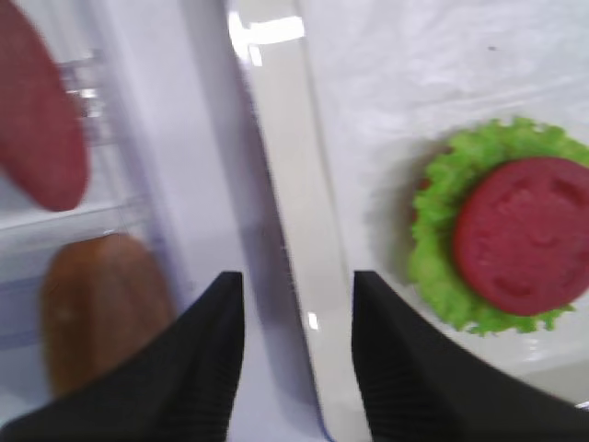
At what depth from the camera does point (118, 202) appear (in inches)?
8.88

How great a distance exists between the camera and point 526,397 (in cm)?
6.2

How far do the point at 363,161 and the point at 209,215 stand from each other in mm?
85

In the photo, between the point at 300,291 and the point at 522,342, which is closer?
the point at 300,291

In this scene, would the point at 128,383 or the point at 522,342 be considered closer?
the point at 128,383

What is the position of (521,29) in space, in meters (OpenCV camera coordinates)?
(0.114, -0.087, 0.230)

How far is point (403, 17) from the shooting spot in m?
0.221

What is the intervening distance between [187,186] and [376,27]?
0.122 metres

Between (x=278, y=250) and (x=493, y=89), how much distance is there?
14.1 centimetres

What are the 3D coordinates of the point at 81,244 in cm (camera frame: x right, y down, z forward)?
(-8.0, 1.7, 17.0)

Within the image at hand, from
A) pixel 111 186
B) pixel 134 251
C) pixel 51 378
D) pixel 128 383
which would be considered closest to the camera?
pixel 128 383

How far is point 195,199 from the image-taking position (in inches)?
9.09

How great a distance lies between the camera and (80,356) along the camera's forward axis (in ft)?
0.475

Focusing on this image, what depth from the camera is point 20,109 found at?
0.494ft

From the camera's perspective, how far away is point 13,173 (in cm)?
14.9

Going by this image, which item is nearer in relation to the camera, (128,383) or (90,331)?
(128,383)

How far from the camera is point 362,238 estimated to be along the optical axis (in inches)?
9.67

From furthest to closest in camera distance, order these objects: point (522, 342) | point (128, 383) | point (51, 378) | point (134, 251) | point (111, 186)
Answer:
point (522, 342), point (111, 186), point (134, 251), point (51, 378), point (128, 383)

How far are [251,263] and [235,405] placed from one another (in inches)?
3.45

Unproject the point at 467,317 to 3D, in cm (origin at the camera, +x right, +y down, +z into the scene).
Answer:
(9.2, 6.2, 24.1)

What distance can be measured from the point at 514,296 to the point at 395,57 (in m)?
0.136

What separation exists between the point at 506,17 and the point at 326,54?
0.307 feet

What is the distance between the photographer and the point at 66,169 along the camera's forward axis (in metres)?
0.173
